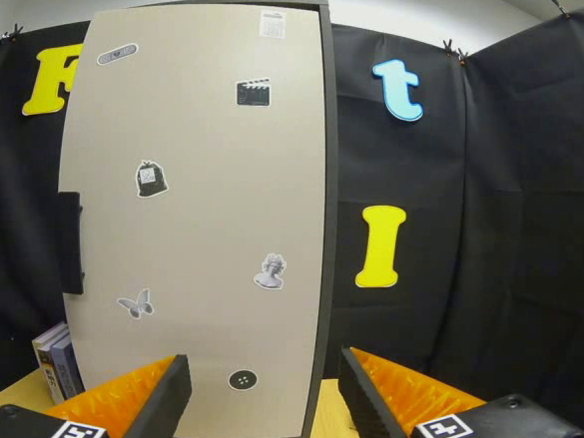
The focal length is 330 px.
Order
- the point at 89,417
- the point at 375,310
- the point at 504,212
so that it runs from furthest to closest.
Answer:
the point at 375,310, the point at 504,212, the point at 89,417

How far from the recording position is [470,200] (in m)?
1.020

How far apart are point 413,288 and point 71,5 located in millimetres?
1692

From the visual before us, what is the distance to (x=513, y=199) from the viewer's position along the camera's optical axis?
83.2 centimetres

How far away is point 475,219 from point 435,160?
10.81 inches

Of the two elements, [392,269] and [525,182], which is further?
[392,269]

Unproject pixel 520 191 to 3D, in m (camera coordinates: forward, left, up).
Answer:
(0.806, -0.706, 0.090)

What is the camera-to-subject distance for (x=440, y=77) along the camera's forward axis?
1.051 m

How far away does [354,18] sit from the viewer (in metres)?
1.046

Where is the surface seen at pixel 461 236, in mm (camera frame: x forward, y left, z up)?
(1049, -614, -75)

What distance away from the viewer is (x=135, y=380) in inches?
4.24

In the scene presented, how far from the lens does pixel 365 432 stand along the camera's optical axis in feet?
0.310

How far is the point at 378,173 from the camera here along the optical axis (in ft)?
3.314

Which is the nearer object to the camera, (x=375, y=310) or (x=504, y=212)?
(x=504, y=212)

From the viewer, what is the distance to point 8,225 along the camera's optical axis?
0.640m

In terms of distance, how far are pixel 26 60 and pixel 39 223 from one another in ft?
2.043

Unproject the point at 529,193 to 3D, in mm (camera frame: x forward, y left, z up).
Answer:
(768, -713, 81)

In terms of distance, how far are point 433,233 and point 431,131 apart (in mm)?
407

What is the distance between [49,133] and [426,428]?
1022mm

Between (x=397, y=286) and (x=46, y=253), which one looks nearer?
(x=46, y=253)

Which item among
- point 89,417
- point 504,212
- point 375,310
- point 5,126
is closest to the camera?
point 89,417

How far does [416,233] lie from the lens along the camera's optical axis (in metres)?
1.037

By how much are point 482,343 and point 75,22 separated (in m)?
1.824
